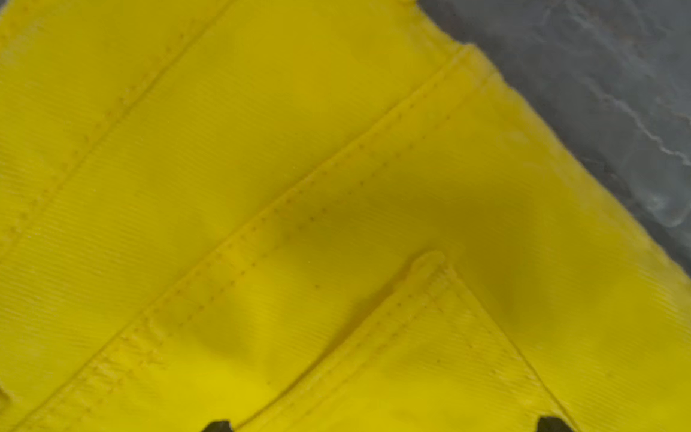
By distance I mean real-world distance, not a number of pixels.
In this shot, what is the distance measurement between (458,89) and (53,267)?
114 mm

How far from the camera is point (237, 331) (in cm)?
11.6

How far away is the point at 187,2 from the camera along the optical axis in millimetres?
99

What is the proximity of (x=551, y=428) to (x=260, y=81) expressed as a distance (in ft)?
0.333

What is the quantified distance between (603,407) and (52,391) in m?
0.158

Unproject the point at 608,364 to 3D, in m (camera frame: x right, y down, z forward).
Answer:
(0.077, 0.041, 0.113)

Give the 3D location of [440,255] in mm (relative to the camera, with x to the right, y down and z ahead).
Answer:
(27, 10, 110)

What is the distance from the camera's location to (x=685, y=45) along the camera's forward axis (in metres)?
0.117

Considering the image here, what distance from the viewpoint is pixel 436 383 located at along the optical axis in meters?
0.118

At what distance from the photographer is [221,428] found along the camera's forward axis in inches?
3.68

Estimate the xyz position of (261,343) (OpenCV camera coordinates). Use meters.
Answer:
(-0.024, 0.034, 0.117)

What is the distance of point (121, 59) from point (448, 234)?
9.2 cm

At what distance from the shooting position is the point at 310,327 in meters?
0.117

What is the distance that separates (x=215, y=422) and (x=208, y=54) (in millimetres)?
81

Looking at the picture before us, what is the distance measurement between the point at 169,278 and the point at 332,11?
7.8 centimetres

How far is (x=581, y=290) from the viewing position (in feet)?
0.360

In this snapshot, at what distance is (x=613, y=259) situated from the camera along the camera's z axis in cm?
10.8

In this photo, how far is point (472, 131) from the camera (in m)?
0.102
